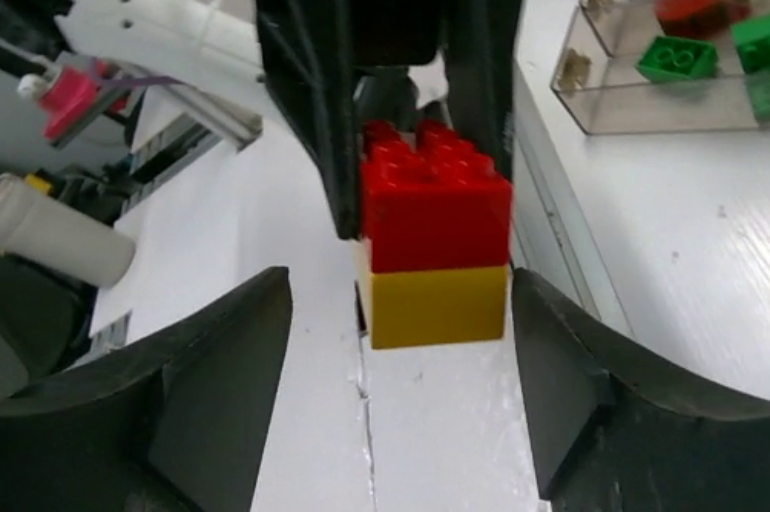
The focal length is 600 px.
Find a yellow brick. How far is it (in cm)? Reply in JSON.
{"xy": [437, 305], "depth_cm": 14.0}
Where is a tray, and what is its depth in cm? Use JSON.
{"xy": [641, 105], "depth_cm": 42.2}
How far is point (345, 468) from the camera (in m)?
0.46
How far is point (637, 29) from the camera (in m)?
0.50
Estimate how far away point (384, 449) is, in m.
0.45
